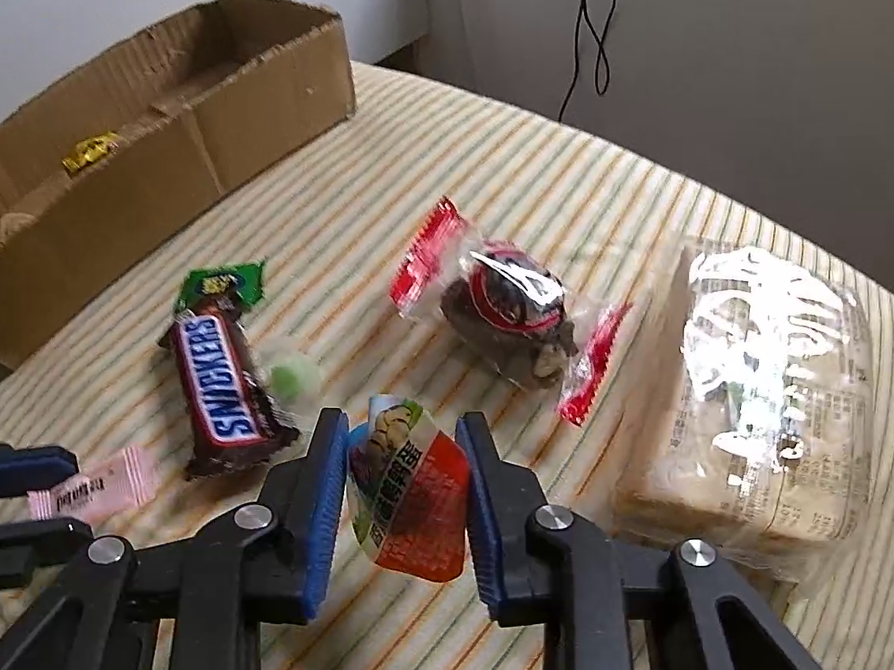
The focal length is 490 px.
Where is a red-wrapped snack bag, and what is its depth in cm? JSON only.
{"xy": [540, 332], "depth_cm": 14.9}
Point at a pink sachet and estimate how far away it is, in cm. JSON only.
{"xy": [123, 481], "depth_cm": 11.7}
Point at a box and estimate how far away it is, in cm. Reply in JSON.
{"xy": [233, 83], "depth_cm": 19.9}
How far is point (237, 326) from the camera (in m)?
0.18
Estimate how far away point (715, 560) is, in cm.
6.0
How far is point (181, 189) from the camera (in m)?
0.21
